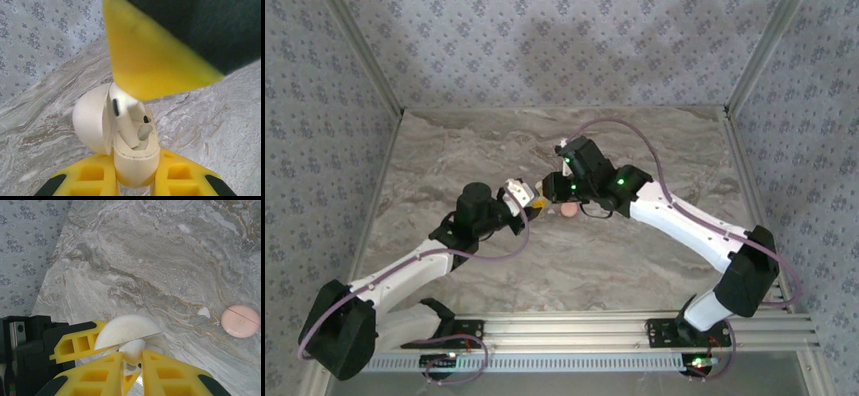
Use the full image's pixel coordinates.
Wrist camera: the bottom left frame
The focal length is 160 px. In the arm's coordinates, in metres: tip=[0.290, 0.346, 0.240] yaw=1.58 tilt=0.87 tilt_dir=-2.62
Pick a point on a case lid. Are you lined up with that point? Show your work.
Case lid: at (126, 327)
Where the gripper would land if lowered vertically: (133, 358)
Gap right in the picture ≈ -0.004 m
Gap up in the picture ≈ 0.018 m
Picture right, in the arm's axes = (cos(yaw), sin(yaw)) = (cos(1.58), sin(1.58)) = (-0.009, 1.000)
Picture up, in the arm's axes = (-sin(yaw), cos(yaw)) = (-1.000, -0.009)
Move = gap right × picture right + gap up × picture up = -0.004 × (-0.009, 1.000) + 0.018 × (-1.000, -0.009) = (-0.018, -0.004) m
Goal = tip + move = (0.290, 0.346) + (-0.018, -0.004) = (0.272, 0.342) m
Length of the move = √((-0.018)² + (-0.004)²) = 0.018 m
Lined up (within 0.02 m)? 0.018 < 0.02, so yes
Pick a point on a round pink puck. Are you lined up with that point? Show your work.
Round pink puck: at (240, 321)
Where the gripper would land if lowered vertically: (133, 358)
Gap right in the picture ≈ 0.070 m
Gap up in the picture ≈ 0.038 m
Picture right, in the arm's axes = (cos(yaw), sin(yaw)) = (cos(1.58), sin(1.58)) = (-0.009, 1.000)
Picture up, in the arm's axes = (-sin(yaw), cos(yaw)) = (-1.000, -0.009)
Move = gap right × picture right + gap up × picture up = 0.070 × (-0.009, 1.000) + 0.038 × (-1.000, -0.009) = (-0.039, 0.070) m
Goal = tip + move = (0.290, 0.346) + (-0.039, 0.070) = (0.251, 0.416) m
Length of the move = √((-0.039)² + 0.070²) = 0.080 m
Lined up (within 0.02 m)? 0.080 ≥ 0.02, so no
